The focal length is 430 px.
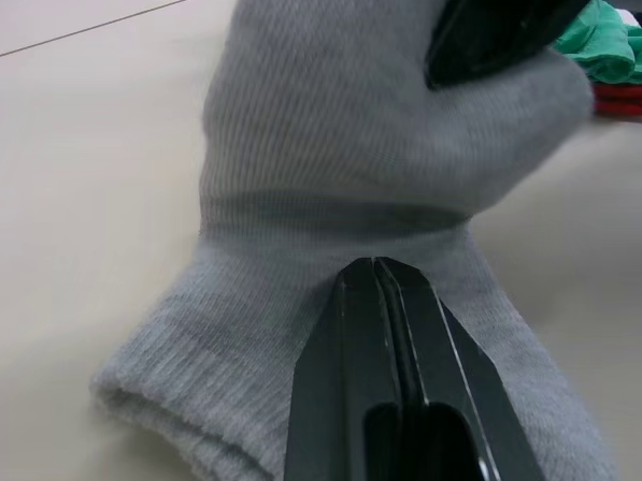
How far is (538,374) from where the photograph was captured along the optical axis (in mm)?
87

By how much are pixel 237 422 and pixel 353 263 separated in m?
0.036

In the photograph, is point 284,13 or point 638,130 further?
point 638,130

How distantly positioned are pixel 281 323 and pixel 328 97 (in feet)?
0.147

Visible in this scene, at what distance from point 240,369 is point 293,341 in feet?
0.041

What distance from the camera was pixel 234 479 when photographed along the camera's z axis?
2.56 inches

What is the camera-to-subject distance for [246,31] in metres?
0.074

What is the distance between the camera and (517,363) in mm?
89

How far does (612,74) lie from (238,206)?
217 millimetres

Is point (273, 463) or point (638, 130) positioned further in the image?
point (638, 130)

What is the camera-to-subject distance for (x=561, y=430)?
7.6 cm

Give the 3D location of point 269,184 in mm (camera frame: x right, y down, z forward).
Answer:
(-11, -11, 88)

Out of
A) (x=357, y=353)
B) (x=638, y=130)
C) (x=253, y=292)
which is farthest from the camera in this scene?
(x=638, y=130)

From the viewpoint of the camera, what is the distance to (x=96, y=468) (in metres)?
0.072

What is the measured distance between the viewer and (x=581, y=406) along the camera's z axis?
82mm

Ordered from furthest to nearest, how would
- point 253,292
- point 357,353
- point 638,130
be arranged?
point 638,130, point 253,292, point 357,353

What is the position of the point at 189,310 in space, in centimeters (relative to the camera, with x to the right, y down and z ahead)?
(-2.4, 1.3, 7.9)

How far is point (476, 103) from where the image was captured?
3.79 inches

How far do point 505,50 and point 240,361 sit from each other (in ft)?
0.272

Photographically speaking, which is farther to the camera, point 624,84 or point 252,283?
point 624,84

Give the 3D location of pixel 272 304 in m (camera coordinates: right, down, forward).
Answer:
(-0.010, 0.013, 0.089)

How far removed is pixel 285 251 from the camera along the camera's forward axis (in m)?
0.098
